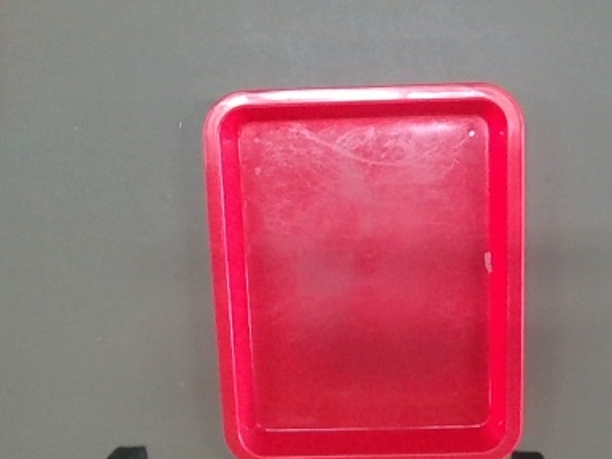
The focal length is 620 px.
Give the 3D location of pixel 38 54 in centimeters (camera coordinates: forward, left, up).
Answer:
(56.9, 23.2, 15.3)

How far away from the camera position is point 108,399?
0.603 m

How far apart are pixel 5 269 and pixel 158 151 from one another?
183 millimetres

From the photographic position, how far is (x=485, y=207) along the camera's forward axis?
53.1 centimetres

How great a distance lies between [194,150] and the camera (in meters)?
0.561

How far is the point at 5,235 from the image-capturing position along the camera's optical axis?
0.594 metres

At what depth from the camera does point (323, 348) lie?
0.567 m

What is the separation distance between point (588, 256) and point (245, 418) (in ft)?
1.135

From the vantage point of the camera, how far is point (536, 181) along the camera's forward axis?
20.64 inches

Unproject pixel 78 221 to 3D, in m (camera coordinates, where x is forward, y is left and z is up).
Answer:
(0.584, 0.204, 0.007)

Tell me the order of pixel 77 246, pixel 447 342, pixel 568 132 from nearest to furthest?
1. pixel 568 132
2. pixel 447 342
3. pixel 77 246

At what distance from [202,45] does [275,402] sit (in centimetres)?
32.9

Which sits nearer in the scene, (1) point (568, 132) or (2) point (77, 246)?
(1) point (568, 132)

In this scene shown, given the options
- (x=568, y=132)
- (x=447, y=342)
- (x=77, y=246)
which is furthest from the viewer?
(x=77, y=246)

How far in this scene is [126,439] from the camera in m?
0.606

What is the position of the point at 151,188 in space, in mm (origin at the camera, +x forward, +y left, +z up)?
(571, 136, 37)

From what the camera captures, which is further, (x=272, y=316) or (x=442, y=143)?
(x=272, y=316)

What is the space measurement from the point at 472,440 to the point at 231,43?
0.417 meters

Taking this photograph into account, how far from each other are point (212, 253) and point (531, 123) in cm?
30.0

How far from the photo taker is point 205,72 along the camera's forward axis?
1.808ft

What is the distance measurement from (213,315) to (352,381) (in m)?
0.142

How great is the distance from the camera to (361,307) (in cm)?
55.8

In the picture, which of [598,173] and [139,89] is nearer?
[598,173]
